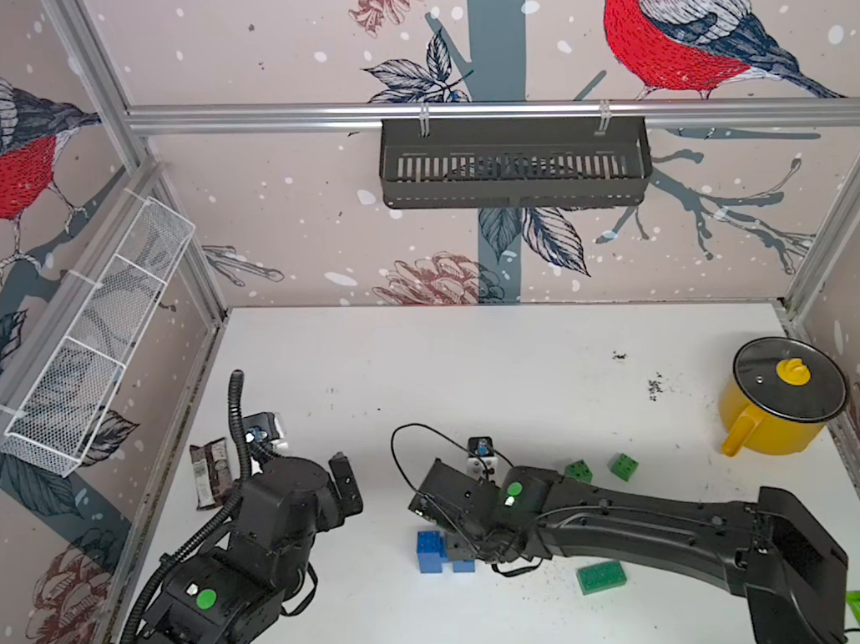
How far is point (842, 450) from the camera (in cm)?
104.0
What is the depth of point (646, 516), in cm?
52.3
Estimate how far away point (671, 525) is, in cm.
50.7
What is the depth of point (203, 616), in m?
0.476
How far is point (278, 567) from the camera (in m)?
0.520
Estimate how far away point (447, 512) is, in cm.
62.7
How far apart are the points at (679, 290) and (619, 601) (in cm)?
66.0
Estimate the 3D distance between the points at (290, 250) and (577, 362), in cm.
59.4
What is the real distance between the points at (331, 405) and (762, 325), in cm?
85.6
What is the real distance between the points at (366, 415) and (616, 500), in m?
0.619
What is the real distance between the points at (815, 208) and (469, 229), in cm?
62.8
